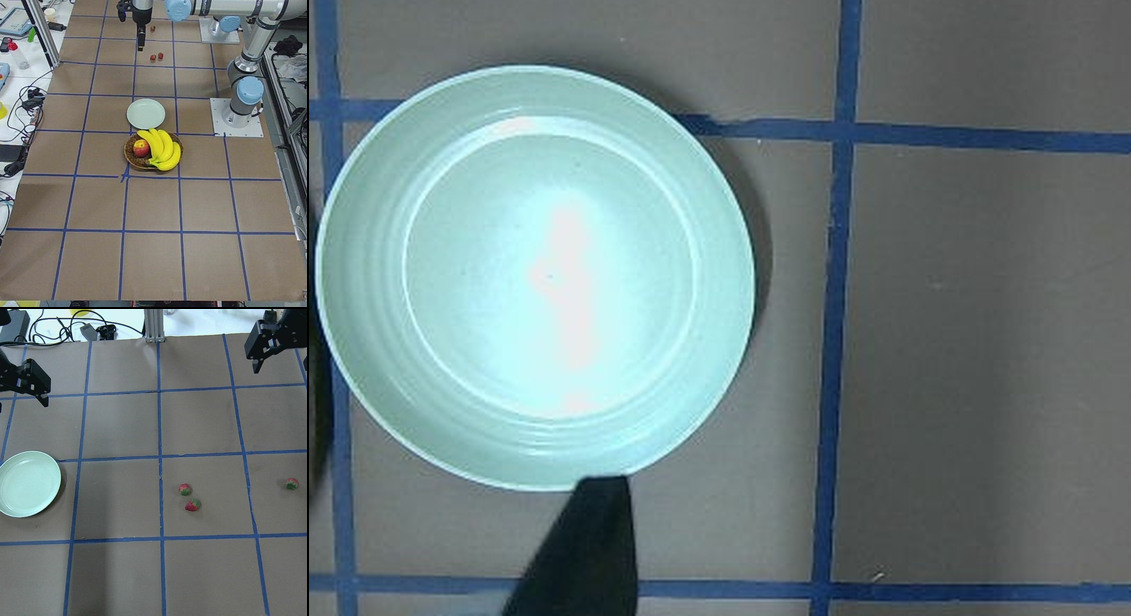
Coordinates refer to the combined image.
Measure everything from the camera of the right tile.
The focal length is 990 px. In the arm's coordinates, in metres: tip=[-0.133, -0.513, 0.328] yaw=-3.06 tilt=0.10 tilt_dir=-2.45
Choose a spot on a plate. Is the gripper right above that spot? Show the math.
Plate: at (534, 278)
Where the gripper would land: (842, 238)
Gap right in the picture ≈ -0.146 m
Gap up in the picture ≈ -0.014 m
Picture right, in the arm's axes = (cos(yaw), sin(yaw)) = (cos(-3.06), sin(-3.06)) = (-0.997, -0.082)
Picture up, in the arm's axes = (-sin(yaw), cos(yaw)) = (0.082, -0.997)
Move = gap right × picture right + gap up × picture up = -0.146 × (-0.997, -0.082) + (-0.014) × (0.082, -0.997) = (0.144, 0.026) m
Target = tip + move = (-0.133, -0.513) + (0.144, 0.026) = (0.011, -0.487) m
Length of the move = √(0.144² + 0.026²) = 0.146 m
Lined up (within 0.02 m)? 0.146 ≥ 0.02, so no
